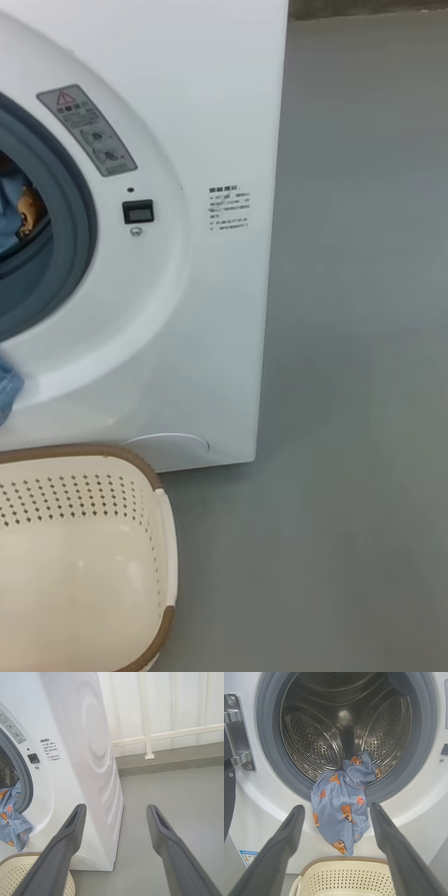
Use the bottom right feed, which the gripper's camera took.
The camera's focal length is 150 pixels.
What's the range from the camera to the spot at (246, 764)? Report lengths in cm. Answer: 32.3 cm
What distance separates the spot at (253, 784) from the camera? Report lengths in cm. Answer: 34.9 cm
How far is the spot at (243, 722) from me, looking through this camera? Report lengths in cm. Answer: 28.0 cm
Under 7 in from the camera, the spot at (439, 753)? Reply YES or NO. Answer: NO
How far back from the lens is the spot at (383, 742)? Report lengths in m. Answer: 0.674 m
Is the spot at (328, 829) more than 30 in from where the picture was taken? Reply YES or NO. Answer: NO
